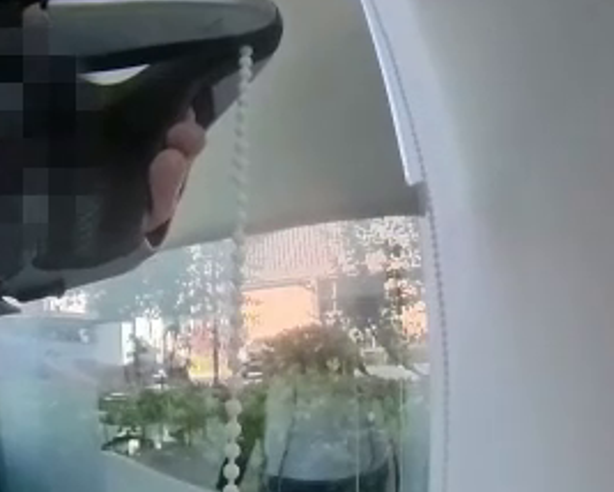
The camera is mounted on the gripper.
Question: How far back from the lens is pixel [143, 168]?
Answer: 128 mm

Question: What's the camera depth reading for pixel [201, 28]?
Answer: 130 mm

Question: I want to know how far pixel [35, 283] is from pixel [208, 56].
Answer: 115 mm

